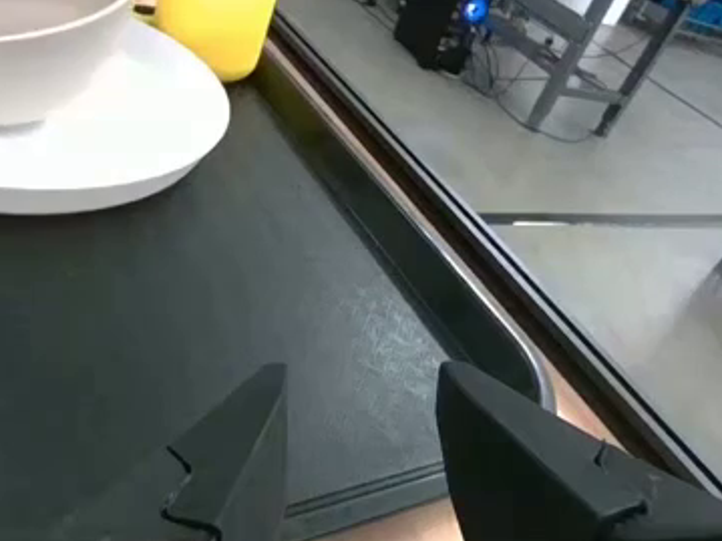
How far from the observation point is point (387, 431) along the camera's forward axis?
285mm

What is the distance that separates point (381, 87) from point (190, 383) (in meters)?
2.873

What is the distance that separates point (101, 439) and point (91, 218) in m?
0.135

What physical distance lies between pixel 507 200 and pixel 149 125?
7.404ft

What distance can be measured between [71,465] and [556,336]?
25.8cm

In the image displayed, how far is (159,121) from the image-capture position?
15.66 inches

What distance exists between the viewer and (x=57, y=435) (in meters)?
0.225

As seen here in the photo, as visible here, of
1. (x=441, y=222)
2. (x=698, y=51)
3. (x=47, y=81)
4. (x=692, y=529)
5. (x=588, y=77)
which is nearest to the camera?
(x=692, y=529)

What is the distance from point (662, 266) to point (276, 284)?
2507mm

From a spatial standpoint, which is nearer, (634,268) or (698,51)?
(634,268)

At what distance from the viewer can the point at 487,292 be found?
373 mm

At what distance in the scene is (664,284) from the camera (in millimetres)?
2432

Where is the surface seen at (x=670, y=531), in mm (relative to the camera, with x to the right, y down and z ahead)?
(25, 21, 54)

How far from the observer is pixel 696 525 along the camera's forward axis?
0.192 ft

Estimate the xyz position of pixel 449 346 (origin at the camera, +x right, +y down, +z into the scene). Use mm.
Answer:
(45, 40, 345)

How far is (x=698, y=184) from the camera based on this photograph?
3.475 metres

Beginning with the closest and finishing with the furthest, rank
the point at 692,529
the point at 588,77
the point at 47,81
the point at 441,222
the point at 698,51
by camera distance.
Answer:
the point at 692,529, the point at 47,81, the point at 441,222, the point at 588,77, the point at 698,51

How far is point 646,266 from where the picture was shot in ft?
8.201

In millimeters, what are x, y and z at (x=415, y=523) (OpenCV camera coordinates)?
(21, 102, 261)

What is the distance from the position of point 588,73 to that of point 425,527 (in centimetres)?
371.9

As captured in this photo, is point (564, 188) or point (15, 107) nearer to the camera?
point (15, 107)

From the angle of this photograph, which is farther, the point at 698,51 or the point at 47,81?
the point at 698,51

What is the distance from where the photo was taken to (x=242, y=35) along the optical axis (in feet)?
1.563
